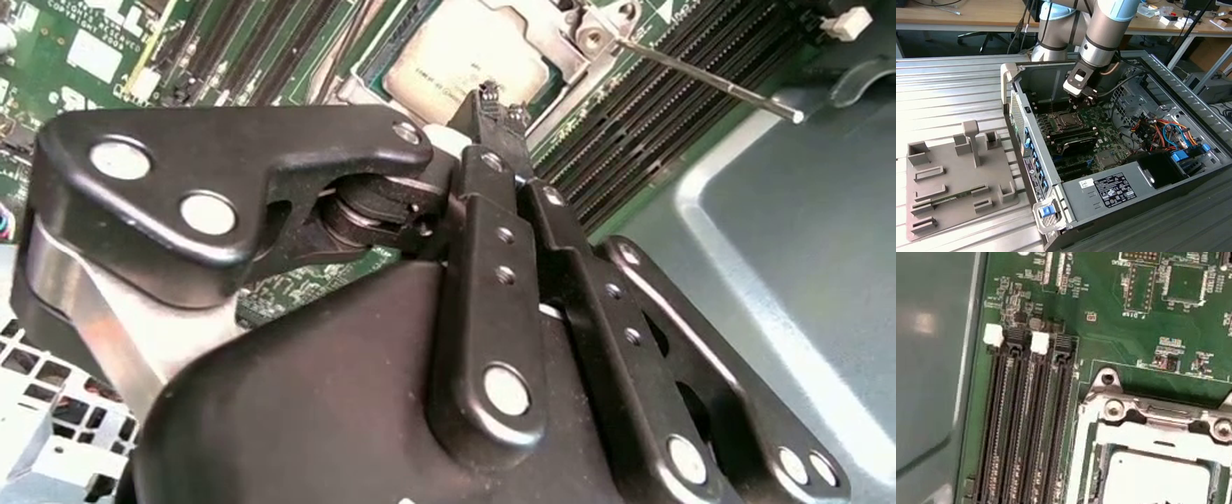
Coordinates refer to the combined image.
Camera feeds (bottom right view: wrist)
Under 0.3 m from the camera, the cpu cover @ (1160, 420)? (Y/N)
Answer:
Y.
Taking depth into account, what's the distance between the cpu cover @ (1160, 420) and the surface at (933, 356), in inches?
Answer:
3.8 in.
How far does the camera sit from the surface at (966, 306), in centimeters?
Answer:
19.5 cm.
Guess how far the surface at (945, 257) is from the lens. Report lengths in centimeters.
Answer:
16.7 cm.
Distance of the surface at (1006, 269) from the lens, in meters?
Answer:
0.199 m.
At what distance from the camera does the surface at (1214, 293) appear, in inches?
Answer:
7.3 in.
